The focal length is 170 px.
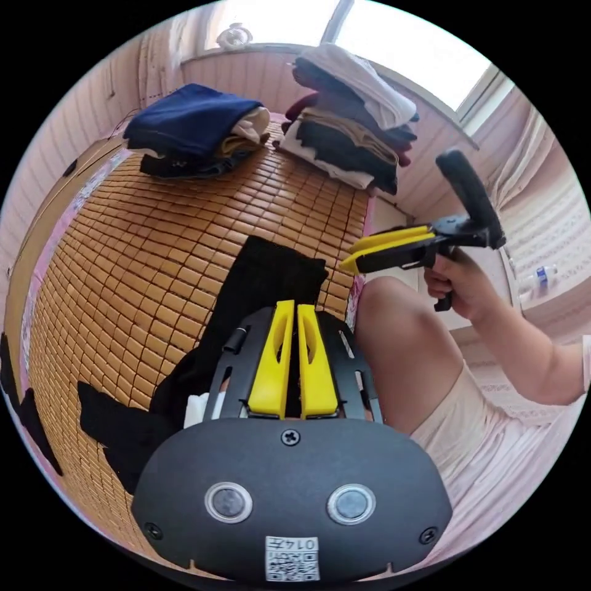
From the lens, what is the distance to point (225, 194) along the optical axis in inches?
14.18

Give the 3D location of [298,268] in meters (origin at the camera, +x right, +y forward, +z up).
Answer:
(0.001, 0.342, 0.067)

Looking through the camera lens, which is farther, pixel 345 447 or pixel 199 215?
pixel 199 215

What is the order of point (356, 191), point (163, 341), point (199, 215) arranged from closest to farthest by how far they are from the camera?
point (163, 341)
point (199, 215)
point (356, 191)

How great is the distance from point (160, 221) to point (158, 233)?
37 millimetres

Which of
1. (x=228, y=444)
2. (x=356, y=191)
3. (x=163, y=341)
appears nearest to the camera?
(x=228, y=444)

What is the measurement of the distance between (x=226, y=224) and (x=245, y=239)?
2.43 inches

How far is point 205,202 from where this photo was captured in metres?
0.343

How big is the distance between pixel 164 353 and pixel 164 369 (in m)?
0.028

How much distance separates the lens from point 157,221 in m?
0.305

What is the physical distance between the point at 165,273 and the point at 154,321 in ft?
0.311

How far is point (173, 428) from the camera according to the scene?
0.665 feet

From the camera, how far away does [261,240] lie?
1.124 feet

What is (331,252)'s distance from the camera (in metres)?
0.371

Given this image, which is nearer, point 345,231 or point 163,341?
point 163,341

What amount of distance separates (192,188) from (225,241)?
21.9cm

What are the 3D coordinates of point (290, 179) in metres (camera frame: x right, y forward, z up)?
(-0.020, 0.417, 0.345)

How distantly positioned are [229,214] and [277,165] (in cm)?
25.1

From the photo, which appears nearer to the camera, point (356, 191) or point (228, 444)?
point (228, 444)

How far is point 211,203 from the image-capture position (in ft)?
1.133

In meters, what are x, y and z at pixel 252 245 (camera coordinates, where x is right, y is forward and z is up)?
(-0.092, 0.335, 0.116)

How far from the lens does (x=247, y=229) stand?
343 millimetres

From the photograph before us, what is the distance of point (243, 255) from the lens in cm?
32.5
